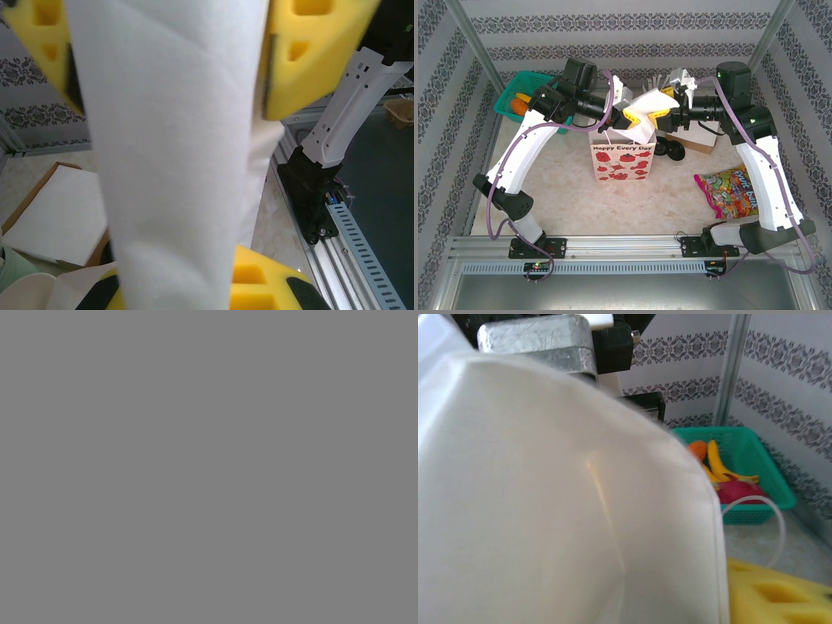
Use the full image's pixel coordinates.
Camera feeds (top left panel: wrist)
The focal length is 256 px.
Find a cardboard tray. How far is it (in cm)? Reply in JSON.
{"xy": [58, 216], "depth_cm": 52.1}
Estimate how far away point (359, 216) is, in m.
0.54
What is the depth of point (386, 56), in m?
0.32
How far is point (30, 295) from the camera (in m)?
0.33
